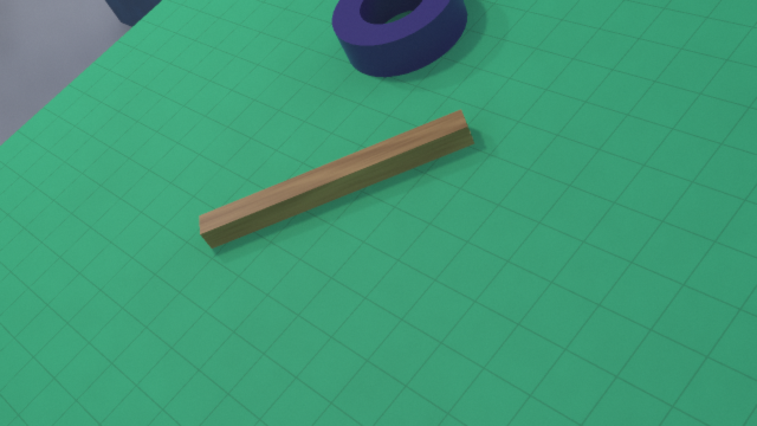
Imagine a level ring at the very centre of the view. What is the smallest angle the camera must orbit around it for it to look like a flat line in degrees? roughly 44 degrees
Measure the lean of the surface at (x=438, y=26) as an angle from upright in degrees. roughly 0 degrees
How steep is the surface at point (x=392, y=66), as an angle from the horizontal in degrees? roughly 90 degrees
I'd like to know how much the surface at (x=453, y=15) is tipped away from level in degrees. roughly 90 degrees
